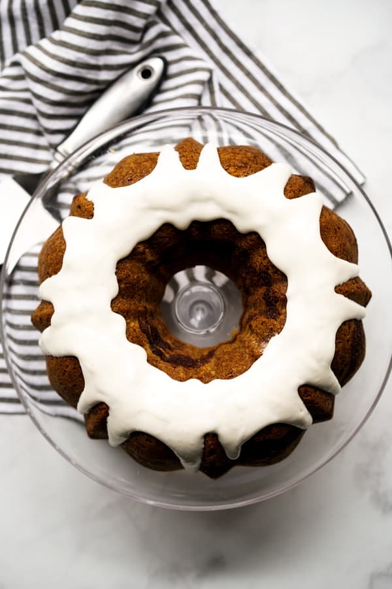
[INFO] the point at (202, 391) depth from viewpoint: 23.7 inches
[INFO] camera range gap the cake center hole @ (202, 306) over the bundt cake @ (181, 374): 5.3 inches
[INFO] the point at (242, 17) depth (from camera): 29.4 inches
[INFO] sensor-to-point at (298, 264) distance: 23.8 inches
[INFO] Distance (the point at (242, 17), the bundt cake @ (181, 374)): 13.0 inches
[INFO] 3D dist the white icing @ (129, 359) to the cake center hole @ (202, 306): 6.2 inches
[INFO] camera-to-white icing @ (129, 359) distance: 23.8 inches
